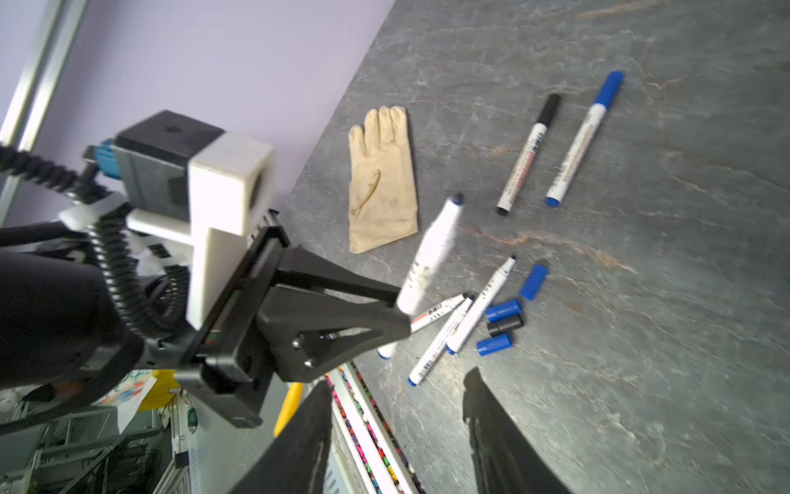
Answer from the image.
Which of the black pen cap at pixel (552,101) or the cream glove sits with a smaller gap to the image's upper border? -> The black pen cap
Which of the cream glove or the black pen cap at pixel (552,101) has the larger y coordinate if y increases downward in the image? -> The cream glove
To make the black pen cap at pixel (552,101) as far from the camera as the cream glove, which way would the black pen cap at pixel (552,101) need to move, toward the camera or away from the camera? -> Away from the camera
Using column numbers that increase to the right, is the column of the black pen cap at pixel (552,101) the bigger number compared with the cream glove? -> Yes
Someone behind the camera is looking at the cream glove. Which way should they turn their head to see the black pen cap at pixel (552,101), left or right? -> Right
